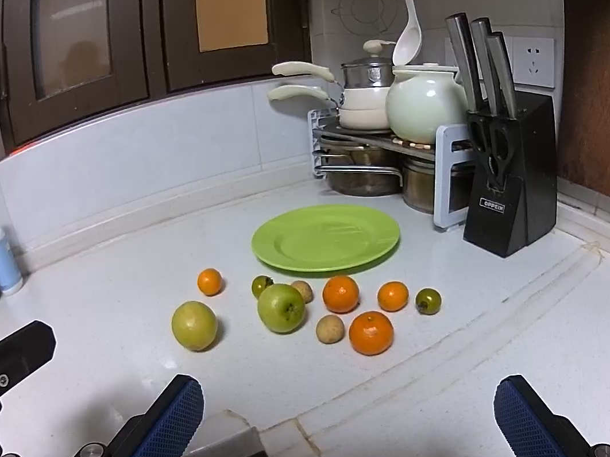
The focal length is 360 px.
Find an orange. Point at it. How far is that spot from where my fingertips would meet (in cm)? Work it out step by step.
Where the fingertips would meet: at (352, 369), depth: about 12.9 cm
Orange: at (371, 333), depth: about 32.0 cm
Ahead = object depth - fingertip depth = 32.0 - 12.9 = 19.1 cm
Right of the fingertips: about 1.9 cm
Down from the fingertips: about 2.0 cm
Distance = sqrt(ahead^2 + right^2 + down^2) = sqrt(19.1^2 + 1.9^2 + 2.0^2) = 19.3 cm
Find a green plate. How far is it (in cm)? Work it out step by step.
Pixel: (332, 237)
Edge pixels: (252, 238), (398, 238)
Size in pixels = 398 - 252 = 146 px
Actual size: about 21.9 cm
Depth = focal length * actual size / size in pixels = 360 * 21.9 / 146 = 54.0 cm
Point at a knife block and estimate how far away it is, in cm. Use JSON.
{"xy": [514, 196], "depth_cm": 43.3}
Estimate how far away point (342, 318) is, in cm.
38.2
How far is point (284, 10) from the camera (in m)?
0.67
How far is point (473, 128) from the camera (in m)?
0.42
